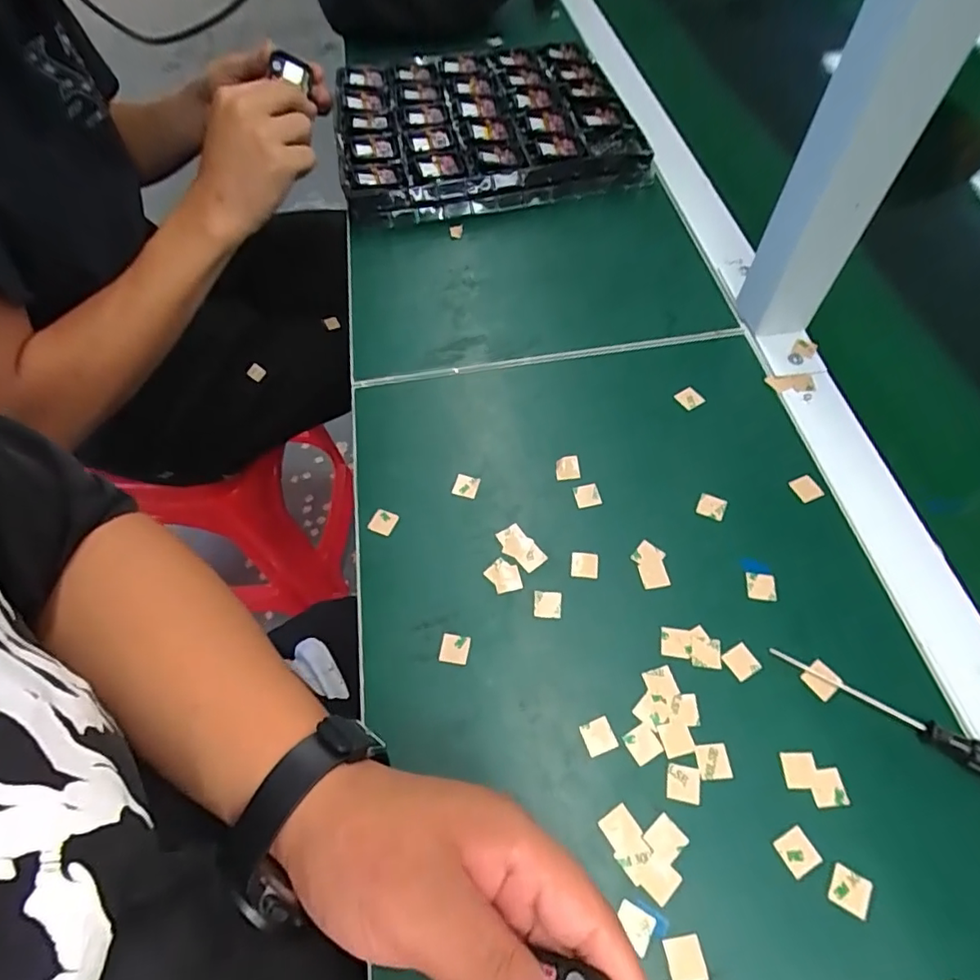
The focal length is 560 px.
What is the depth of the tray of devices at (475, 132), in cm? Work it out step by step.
Edge pixels: (339, 166), (636, 124)
Actual span ≈ 30.0 cm
Span in the image = √((636 − 339)² + (166 − 124)²) = 300 px
Distance = focal length × actual span / span in the image = 560 × 30.0 / 300 = 56.0 cm
